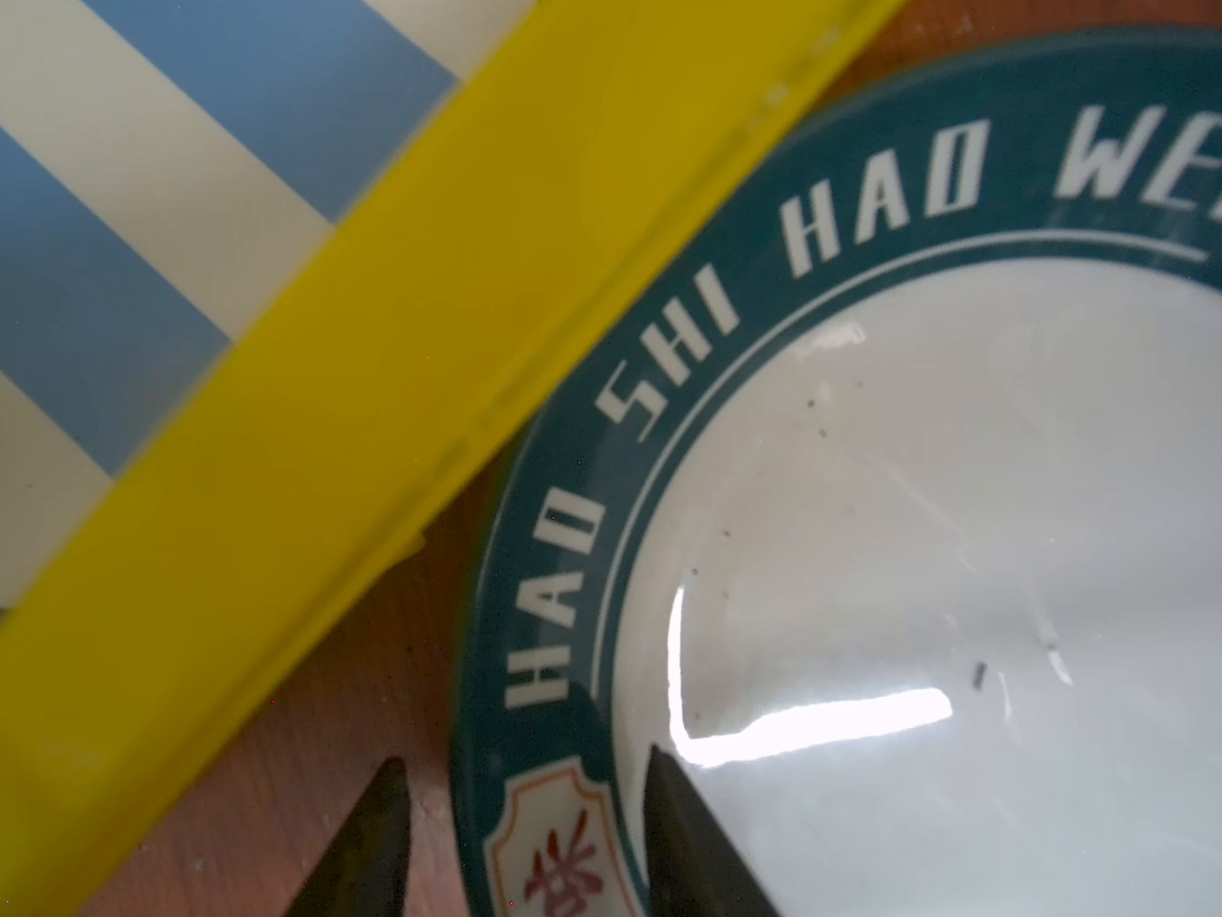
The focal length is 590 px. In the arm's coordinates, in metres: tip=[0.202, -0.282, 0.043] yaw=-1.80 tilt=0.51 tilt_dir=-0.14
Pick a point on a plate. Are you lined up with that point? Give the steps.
Plate: pixel (936, 524)
Spot straight below the gripper: (528, 769)
Gap right in the image ≈ 0.076 m
Gap up in the image ≈ 0.037 m
Image right, in the arm's axes = (cos(yaw), sin(yaw)) = (cos(-1.80), sin(-1.80)) = (-0.227, -0.974)
Image up, in the arm's axes = (-sin(yaw), cos(yaw)) = (0.974, -0.227)
Move = gap right · image right + gap up · image up = 0.076 · (-0.227, -0.974) + 0.037 · (0.974, -0.227) = (0.019, -0.082) m
Goal = tip + move = (0.202, -0.282) + (0.019, -0.082) = (0.221, -0.364) m
Length of the move = √(0.019² + (-0.082)²) = 0.084 m
Lined up (within 0.02 m)? 0.084 ≥ 0.02, so no
